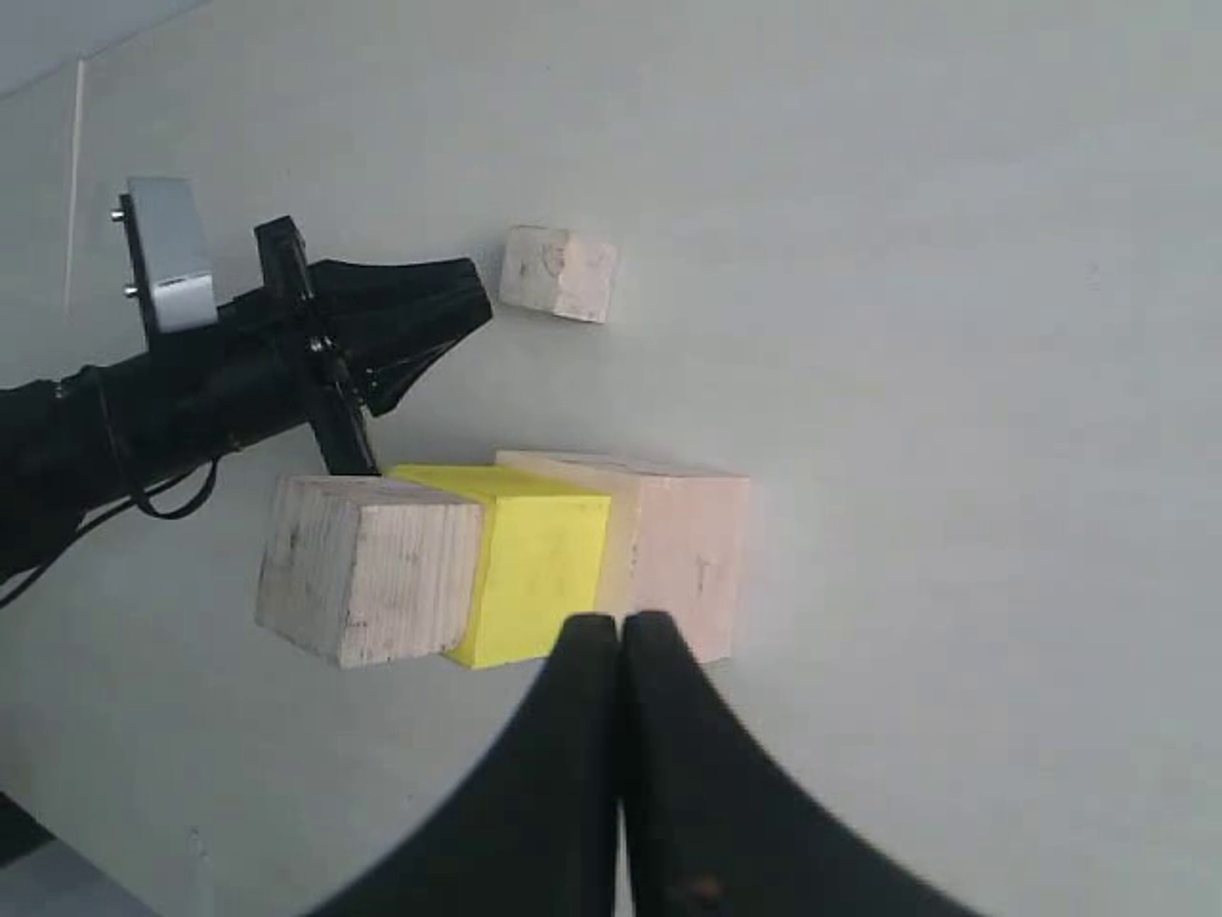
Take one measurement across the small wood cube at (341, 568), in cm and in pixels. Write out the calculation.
True size ≈ 7.0 cm
Endpoints: (266, 555), (473, 593)
Size in the image = √((473 - 266)² + (593 - 555)²) = 210 px
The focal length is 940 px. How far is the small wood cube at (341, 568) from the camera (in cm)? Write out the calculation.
Depth = focal length · true size / size in the image = 940 · 7.0 / 210 = 31.3 cm
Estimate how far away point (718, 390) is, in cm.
43.8
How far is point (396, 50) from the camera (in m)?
0.607
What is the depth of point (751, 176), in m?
0.435
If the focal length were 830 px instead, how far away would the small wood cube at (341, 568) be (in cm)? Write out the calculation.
Depth = focal length · true size / size in the image = 830 · 7.0 / 210 = 27.7 cm
